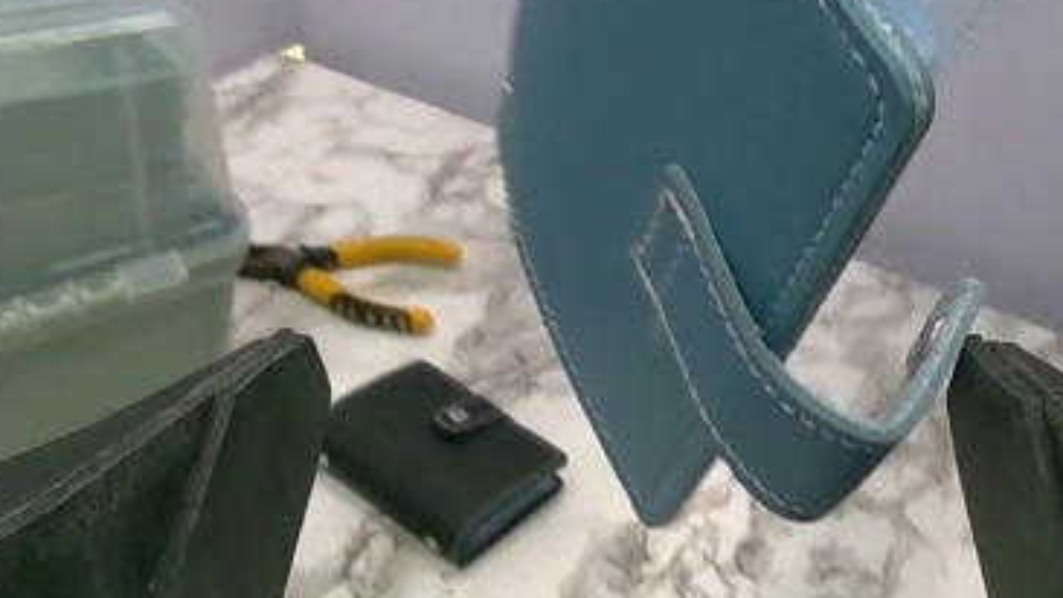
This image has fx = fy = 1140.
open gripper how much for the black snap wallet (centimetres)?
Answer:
7.0
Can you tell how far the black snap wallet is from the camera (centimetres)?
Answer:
53.2
